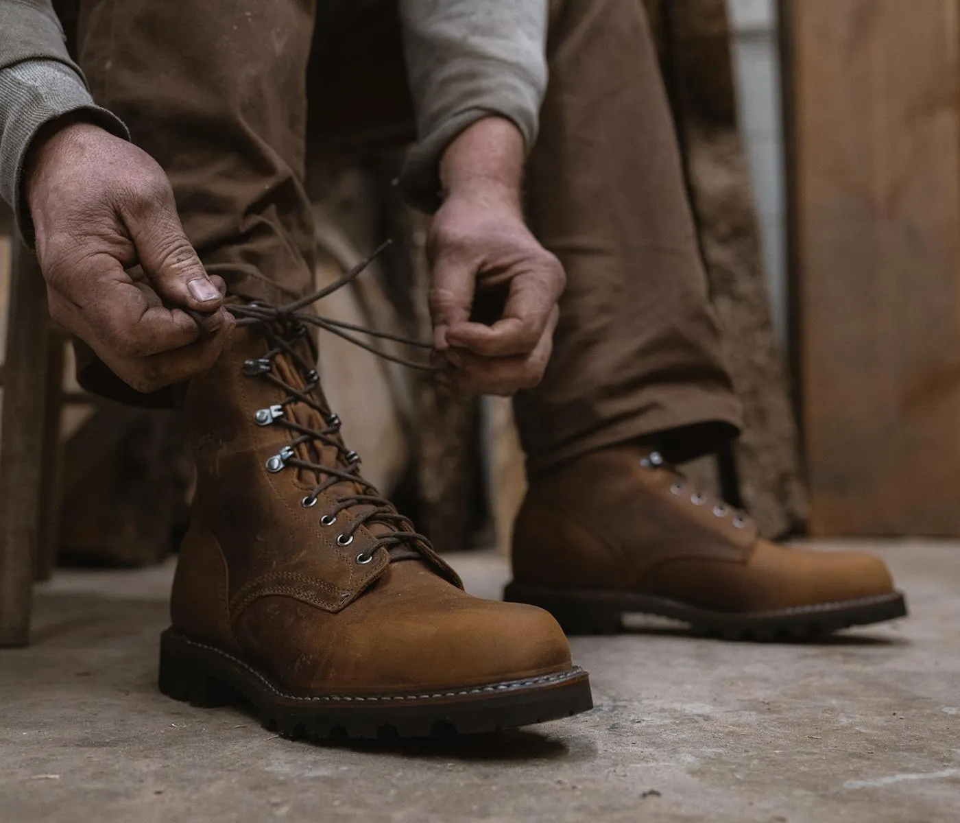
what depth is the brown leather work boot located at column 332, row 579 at Roughly 927 mm
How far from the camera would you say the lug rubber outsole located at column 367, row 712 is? Roughly 864 mm
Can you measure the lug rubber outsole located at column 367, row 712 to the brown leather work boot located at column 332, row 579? Roughly 99 mm
